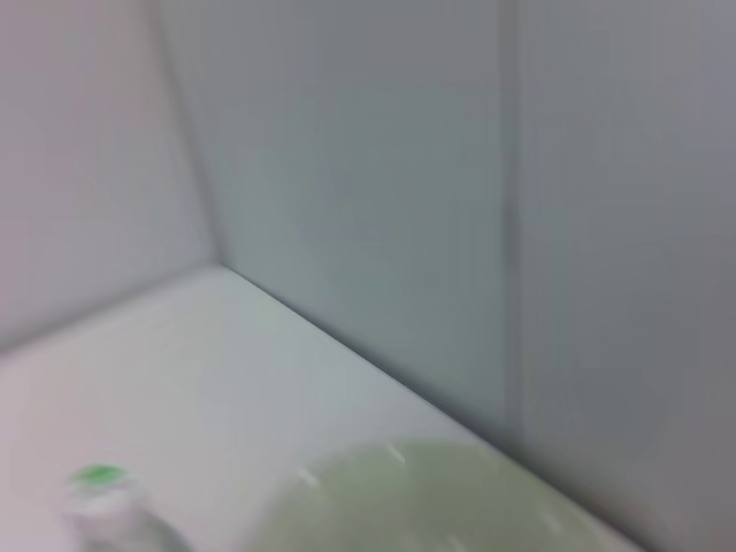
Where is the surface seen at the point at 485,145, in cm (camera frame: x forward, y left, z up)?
(43.4, -6.9, 8.3)

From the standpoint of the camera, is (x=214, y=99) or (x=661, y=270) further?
(x=214, y=99)

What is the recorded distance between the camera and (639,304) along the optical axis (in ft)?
1.31

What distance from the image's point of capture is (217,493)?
531 mm

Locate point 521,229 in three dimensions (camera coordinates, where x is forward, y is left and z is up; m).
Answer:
(0.443, -0.093, 0.031)

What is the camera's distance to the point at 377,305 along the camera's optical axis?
608mm

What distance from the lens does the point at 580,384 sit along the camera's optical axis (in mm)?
462

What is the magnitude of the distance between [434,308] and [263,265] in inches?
10.18

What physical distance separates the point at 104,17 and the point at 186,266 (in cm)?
27.6

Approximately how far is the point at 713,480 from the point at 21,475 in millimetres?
505

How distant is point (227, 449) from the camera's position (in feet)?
1.87

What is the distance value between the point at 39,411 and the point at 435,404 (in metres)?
0.35

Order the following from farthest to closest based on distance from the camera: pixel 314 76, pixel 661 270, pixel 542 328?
pixel 314 76 > pixel 542 328 > pixel 661 270

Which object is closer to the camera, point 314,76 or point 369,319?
point 314,76

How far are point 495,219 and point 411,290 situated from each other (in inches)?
4.96

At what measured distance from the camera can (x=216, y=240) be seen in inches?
31.72

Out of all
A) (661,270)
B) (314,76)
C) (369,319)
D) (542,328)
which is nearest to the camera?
(661,270)

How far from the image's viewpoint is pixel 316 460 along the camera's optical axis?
55.0 centimetres

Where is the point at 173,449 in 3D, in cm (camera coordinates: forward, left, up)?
(57.4, 16.6, -14.0)

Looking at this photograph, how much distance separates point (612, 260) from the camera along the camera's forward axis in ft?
1.31

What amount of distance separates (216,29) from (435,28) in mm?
251

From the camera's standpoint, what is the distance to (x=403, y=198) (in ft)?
1.70

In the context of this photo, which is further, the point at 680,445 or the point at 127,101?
the point at 127,101
